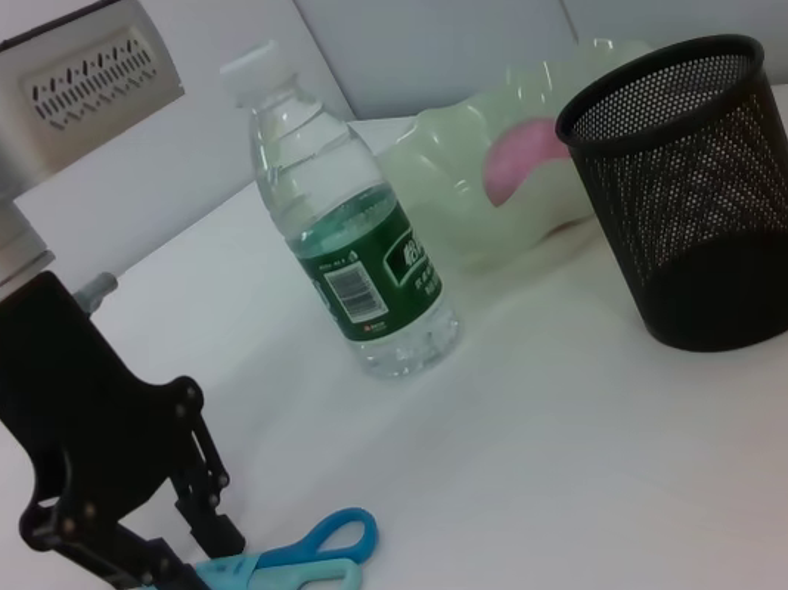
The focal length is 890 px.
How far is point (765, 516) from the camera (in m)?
0.288
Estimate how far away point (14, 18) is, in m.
0.824
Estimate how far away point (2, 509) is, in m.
0.552
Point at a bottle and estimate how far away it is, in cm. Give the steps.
Pixel: (353, 244)
Endpoints: (248, 54), (424, 368)
Size in the image = sqrt((424 - 248)**2 + (368 - 54)**2) = 360 px
Actual size ~ 17.8 cm
Distance from the camera = focal length * actual size / size in the image = 890 * 17.8 / 360 = 44.0 cm
